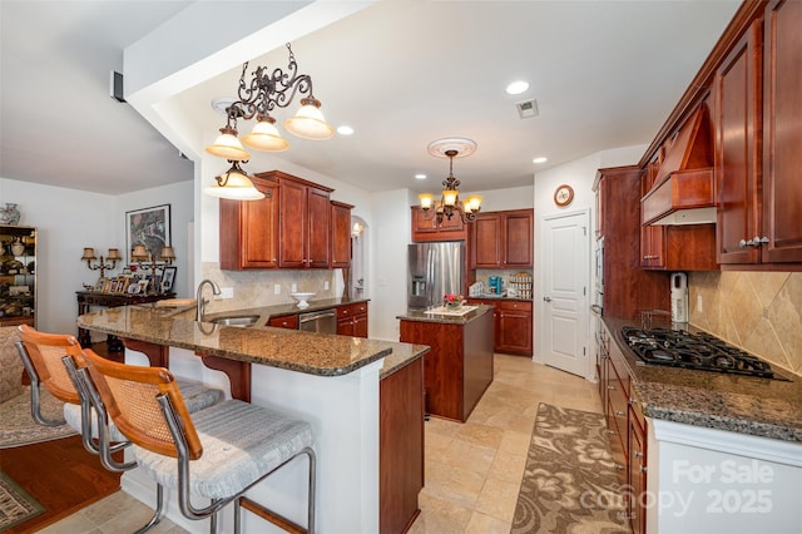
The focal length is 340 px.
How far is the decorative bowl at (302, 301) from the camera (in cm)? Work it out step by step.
Opposite edges: (290, 295), (315, 295)
True size ≈ 31.1 cm
Size in the image = 315 − 290 = 25 px
Depth = focal length × true size ÷ size in the image = 340 × 31.1 ÷ 25 = 423.0 cm
